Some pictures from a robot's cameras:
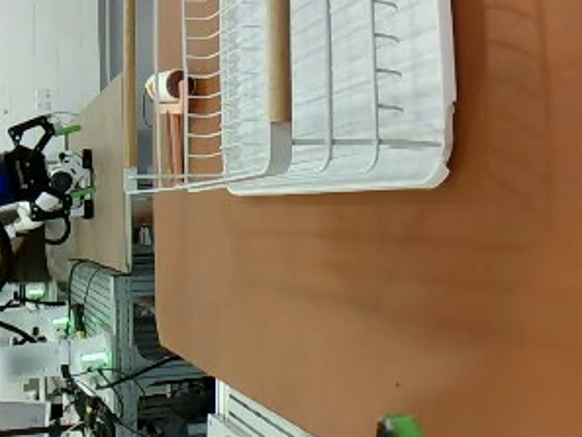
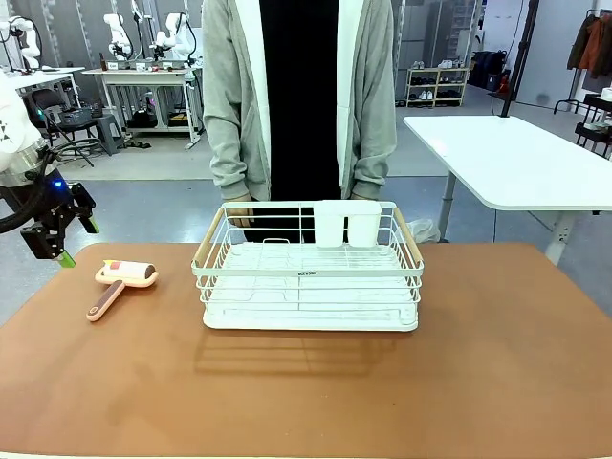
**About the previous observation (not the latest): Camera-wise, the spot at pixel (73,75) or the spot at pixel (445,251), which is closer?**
the spot at pixel (445,251)

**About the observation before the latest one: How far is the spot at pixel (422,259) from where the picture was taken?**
56 centimeters

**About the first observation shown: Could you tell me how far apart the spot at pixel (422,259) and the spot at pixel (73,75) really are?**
341 centimeters

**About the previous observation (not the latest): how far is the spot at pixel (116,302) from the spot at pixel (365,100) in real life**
128 centimeters

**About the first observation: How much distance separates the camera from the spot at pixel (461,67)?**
51 centimeters

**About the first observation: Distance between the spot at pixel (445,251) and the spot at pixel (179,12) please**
68 centimeters

